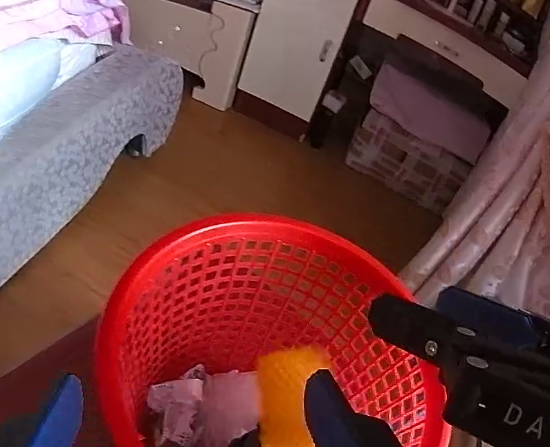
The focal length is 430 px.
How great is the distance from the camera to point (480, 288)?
0.788m

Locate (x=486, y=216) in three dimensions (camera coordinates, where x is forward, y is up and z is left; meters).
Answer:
(0.711, 0.023, -0.386)

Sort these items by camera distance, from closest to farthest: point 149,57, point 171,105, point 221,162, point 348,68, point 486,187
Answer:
point 486,187, point 149,57, point 171,105, point 221,162, point 348,68

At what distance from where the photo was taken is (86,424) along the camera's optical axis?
304mm

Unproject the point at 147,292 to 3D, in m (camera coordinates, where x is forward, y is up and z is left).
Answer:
(0.229, -0.038, 0.071)

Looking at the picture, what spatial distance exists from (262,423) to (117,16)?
38.33 inches

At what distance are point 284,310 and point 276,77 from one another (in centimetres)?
120.2

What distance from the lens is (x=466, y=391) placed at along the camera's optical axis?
10.6 centimetres

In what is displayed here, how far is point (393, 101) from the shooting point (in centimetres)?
136.1

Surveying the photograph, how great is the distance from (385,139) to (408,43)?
35.7cm

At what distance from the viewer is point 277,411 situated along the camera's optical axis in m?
0.257

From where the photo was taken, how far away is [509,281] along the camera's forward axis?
2.473ft

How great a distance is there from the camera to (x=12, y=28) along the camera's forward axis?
23.93 inches

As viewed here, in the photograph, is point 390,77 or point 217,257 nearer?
point 217,257

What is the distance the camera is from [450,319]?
0.147m

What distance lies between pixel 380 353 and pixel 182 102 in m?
1.352

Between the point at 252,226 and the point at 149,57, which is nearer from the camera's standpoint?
the point at 252,226

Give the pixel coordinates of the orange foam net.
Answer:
(285,409)
